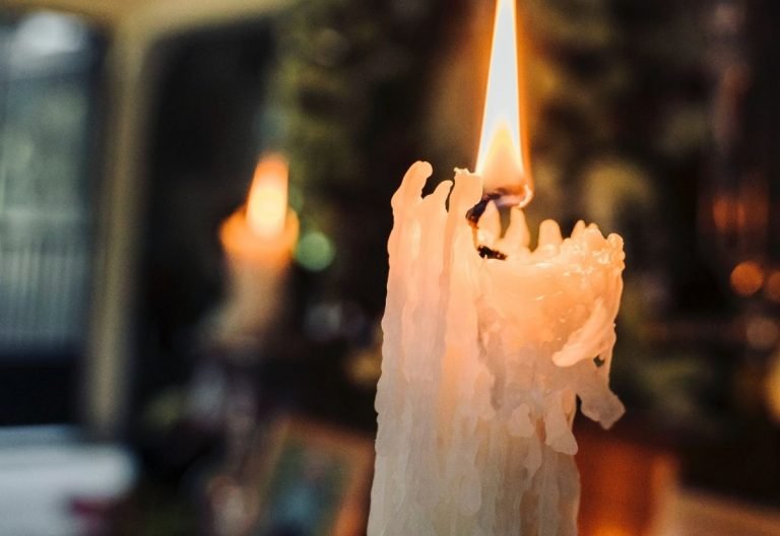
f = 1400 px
Q1. I need the length of the candle flame at pixel column 268, row 197. I need it in centimeters. A rough figure will do. Format: JSON
A1. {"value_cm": 3}

Q2. The blurred candle in background at pixel column 257, row 256 and the white wax candle at pixel column 488, row 366: which of them is farther from the lens? Format: JSON
A2. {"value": "blurred candle in background"}

Q3. How long does the blurred candle in background at pixel column 257, row 256 measure from end to end? I need it in centimeters. A rough figure will do. Format: JSON
A3. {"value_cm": 8}

Q4. Looking at the picture, what's the actual width of the white wax candle at pixel column 488, row 366? I need it in centimeters. A rough figure will do. Format: JSON
A4. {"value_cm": 3}

Q5. I'm curious how wide the blurred candle in background at pixel column 257, row 256 is. I need it in centimeters. A rough figure will do. Format: JSON
A5. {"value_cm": 3}

Q6. Which is closer to the camera if you compare the candle flame at pixel column 268, row 197 and the burnt black wick? Format: JSON
A6. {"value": "burnt black wick"}

